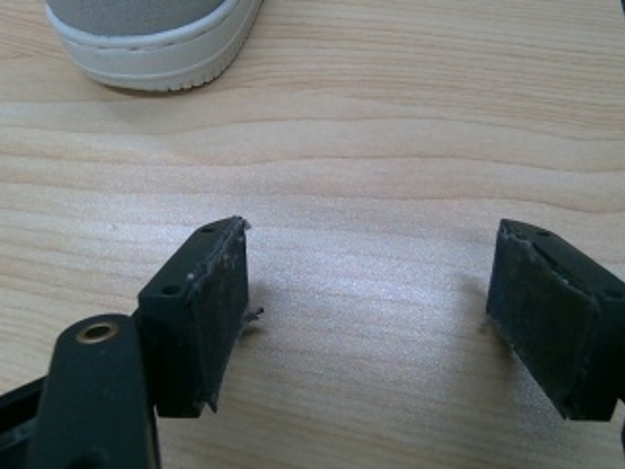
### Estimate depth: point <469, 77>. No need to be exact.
14 cm

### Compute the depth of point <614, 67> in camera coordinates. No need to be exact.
14 cm

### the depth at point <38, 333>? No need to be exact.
11 cm

